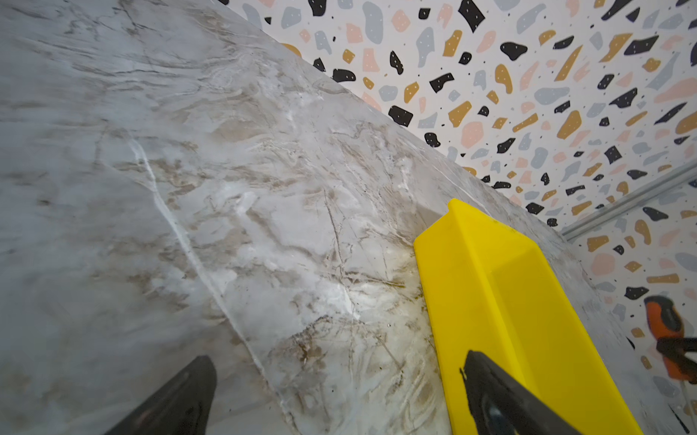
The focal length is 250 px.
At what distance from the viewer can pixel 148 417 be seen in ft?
0.201

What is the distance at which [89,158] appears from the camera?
0.176 meters

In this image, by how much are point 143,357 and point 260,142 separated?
21.0 centimetres

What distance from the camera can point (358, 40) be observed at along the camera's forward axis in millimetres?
475

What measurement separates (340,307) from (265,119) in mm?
226

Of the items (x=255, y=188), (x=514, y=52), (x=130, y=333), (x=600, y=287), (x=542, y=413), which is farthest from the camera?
(x=600, y=287)

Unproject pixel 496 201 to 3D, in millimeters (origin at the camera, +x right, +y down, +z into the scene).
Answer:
(350, -35, 608)

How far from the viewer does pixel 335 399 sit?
0.177 m

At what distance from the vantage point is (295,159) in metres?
0.297

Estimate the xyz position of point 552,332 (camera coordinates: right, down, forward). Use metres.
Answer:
(0.244, 0.129, 0.304)

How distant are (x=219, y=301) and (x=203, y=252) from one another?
0.037 metres

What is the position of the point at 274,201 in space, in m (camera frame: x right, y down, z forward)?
(-0.073, -0.014, 0.245)

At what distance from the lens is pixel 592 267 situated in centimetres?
73.6

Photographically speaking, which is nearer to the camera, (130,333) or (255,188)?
(130,333)

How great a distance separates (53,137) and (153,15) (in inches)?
8.53

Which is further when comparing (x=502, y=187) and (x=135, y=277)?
(x=502, y=187)

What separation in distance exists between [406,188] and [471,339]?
0.236 m

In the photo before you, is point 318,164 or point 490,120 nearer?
point 318,164

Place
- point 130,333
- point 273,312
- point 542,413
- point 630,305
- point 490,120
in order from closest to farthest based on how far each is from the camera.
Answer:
point 542,413
point 130,333
point 273,312
point 490,120
point 630,305

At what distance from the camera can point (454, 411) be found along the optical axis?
0.695ft

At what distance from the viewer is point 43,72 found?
0.629ft

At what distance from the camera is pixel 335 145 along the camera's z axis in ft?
1.181

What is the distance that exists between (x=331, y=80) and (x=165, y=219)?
0.392m
